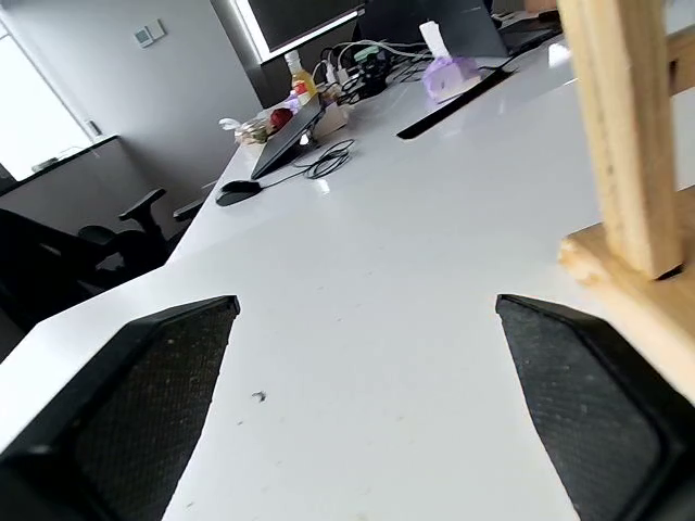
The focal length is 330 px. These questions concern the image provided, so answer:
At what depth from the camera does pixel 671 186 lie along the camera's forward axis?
15.7 centimetres

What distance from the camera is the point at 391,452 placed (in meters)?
0.20

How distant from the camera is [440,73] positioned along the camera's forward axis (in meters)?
0.68

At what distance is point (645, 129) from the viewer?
0.15 m

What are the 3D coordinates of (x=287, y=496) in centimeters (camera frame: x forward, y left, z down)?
(19.8, 4.2, 12.9)

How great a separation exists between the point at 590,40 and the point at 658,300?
0.13m

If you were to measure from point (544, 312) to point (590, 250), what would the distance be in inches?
7.02

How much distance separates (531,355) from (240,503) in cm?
20.7

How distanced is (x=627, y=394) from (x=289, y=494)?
0.20 m

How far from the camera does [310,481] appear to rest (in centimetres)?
20.1

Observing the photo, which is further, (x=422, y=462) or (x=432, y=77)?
(x=432, y=77)

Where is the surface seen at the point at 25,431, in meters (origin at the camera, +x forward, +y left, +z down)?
(0.047, 0.048, 0.021)

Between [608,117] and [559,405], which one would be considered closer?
[559,405]

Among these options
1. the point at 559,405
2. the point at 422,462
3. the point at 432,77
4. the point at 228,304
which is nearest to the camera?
the point at 559,405

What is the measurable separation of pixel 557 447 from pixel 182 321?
86mm

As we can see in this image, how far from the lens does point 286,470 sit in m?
0.21

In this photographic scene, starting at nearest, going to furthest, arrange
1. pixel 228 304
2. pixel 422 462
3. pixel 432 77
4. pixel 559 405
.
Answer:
pixel 559 405 < pixel 228 304 < pixel 422 462 < pixel 432 77

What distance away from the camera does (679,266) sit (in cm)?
17.9

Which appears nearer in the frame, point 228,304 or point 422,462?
point 228,304

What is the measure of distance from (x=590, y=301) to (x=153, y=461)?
0.26 metres

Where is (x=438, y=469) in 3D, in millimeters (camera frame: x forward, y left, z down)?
(182, -44, 103)

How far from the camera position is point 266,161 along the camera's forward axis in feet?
2.78

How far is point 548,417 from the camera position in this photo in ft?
0.24
